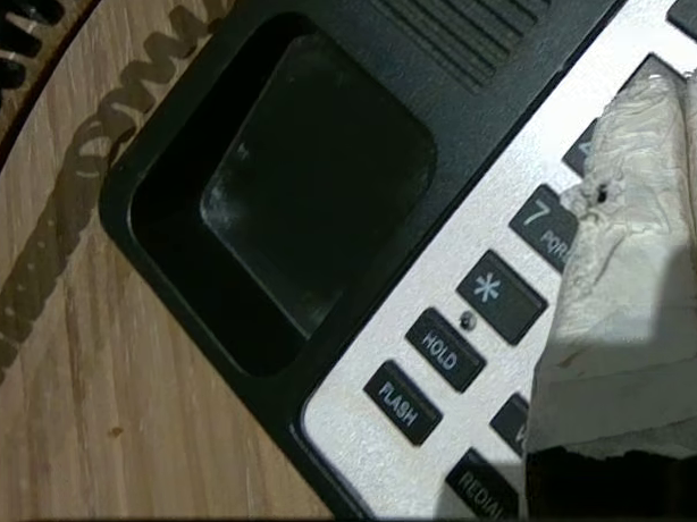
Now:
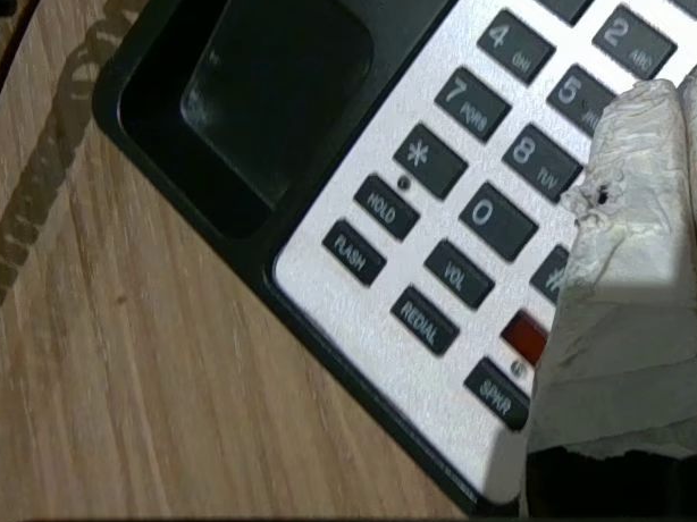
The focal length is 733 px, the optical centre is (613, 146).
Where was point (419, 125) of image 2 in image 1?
[490, 252]
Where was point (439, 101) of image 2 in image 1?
[516, 225]
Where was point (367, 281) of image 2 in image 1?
[417, 440]
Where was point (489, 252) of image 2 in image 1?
hidden
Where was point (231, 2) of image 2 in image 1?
[267, 92]
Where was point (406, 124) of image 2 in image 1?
[474, 250]
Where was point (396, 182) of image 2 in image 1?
[459, 320]
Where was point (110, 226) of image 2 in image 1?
[108, 336]
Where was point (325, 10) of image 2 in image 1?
[377, 106]
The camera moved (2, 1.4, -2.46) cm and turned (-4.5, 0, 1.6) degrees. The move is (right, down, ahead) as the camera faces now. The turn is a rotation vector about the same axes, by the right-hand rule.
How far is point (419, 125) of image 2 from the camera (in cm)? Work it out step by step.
Match in image 1: (490, 252)
Lens distortion: small
With the camera's turn undone = (490, 252) rotated by (4.5, 0, -1.6) degrees = (493, 197)
Parallax in x = 493 - 419 = 74 px
Pixels from centre = 493 - 613 = -120 px
Depth = (focal length * move right - pixels from centre * move ahead) / parallax = (733 * 2 - (-120) * (-2.46)) / 74 = (1466 - 295.2) / 74 = 1170.8 / 74 = 15.8 cm
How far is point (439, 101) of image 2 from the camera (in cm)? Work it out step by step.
Match in image 1: (516, 225)
Lens distortion: small
With the camera's turn undone = (516, 225) rotated by (4.5, 0, -1.6) degrees = (518, 170)
Parallax in x = 518 - 439 = 79 px
Pixels from centre = 518 - 613 = -95 px
Depth = (focal length * move right - pixels from centre * move ahead) / parallax = (733 * 2 - (-95) * (-2.46)) / 79 = (1466 - 233.7) / 79 = 1232.3 / 79 = 15.6 cm
